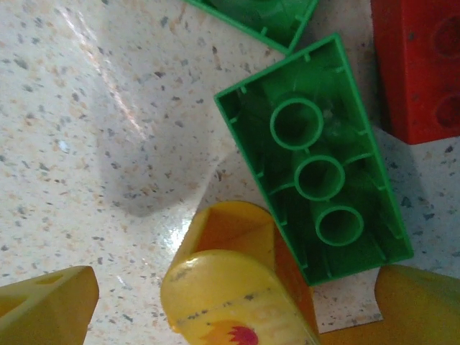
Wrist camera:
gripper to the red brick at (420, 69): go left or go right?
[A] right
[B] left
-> [A] right
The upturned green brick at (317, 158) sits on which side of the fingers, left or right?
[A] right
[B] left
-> [A] right
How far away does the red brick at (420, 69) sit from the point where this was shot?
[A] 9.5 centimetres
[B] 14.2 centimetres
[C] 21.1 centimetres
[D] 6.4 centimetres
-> [D] 6.4 centimetres
